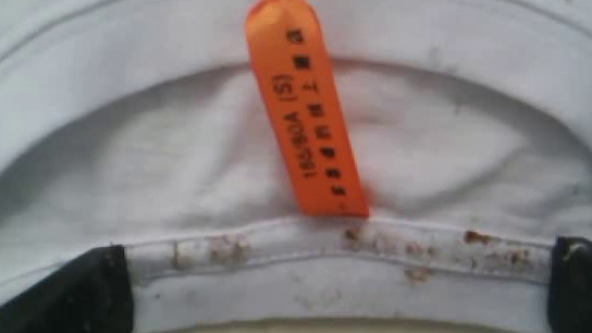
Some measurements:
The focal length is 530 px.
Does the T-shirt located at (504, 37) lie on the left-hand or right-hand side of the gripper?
Right
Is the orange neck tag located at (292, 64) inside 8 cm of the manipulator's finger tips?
Yes
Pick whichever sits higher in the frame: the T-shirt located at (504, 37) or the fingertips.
The T-shirt located at (504, 37)
